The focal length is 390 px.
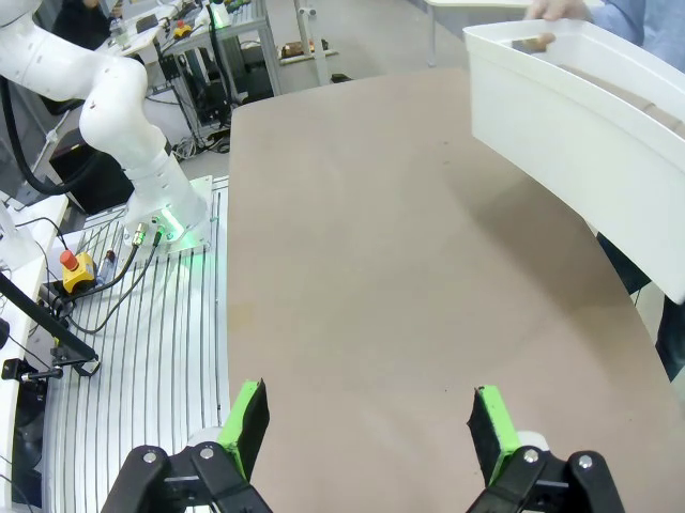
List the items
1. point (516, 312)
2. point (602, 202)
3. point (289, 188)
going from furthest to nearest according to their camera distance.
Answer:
point (289, 188) → point (516, 312) → point (602, 202)

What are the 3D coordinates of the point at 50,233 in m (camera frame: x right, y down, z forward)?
(-0.749, -0.093, 0.779)

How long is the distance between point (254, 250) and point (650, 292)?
1.721m

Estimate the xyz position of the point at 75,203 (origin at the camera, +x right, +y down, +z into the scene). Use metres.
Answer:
(-1.740, -0.430, 2.043)

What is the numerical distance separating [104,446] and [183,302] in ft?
1.106

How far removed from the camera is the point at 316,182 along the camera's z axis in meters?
0.679

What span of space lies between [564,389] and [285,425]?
35.6 cm

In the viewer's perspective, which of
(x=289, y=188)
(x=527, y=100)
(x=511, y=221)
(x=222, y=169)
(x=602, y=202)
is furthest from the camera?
(x=222, y=169)

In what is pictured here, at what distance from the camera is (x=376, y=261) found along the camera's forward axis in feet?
1.853

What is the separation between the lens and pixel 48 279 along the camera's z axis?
2.565ft

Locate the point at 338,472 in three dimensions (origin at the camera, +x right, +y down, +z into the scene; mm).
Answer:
(-5, 236, 402)

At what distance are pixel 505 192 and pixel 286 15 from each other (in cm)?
420.5

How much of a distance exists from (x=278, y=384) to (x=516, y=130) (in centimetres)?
44.0

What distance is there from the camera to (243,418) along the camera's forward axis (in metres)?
0.103

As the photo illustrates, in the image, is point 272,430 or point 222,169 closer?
point 272,430

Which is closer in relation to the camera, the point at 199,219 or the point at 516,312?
the point at 516,312

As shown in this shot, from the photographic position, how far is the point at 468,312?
498mm

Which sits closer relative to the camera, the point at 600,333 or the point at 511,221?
the point at 600,333

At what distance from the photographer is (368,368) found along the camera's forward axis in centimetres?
47.3

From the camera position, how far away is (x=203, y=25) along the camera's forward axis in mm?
1753

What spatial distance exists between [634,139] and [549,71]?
0.115m

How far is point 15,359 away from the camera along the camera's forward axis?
1.848 feet

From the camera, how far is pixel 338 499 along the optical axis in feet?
1.258
